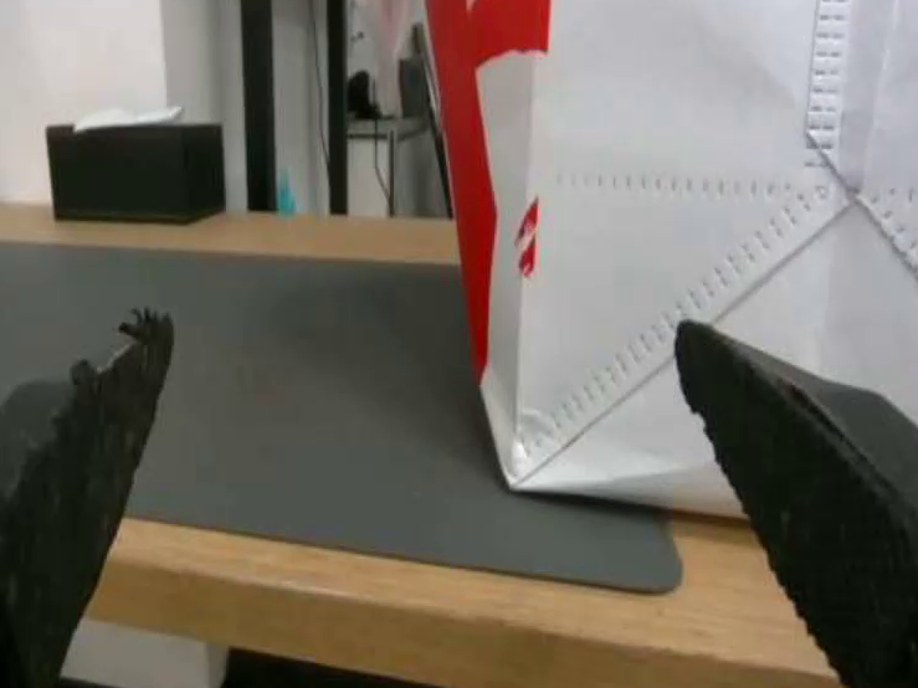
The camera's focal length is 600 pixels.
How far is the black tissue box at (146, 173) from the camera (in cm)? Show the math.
Physical size ≈ 22.4 cm
Endpoints: (51, 173), (222, 173)
Size in pixels = 222 - 51 = 171 px
Depth = focal length · physical size / size in pixels = 600 · 22.4 / 171 = 78.6 cm
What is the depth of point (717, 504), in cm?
24.5
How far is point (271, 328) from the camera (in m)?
0.445
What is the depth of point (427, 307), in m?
0.487
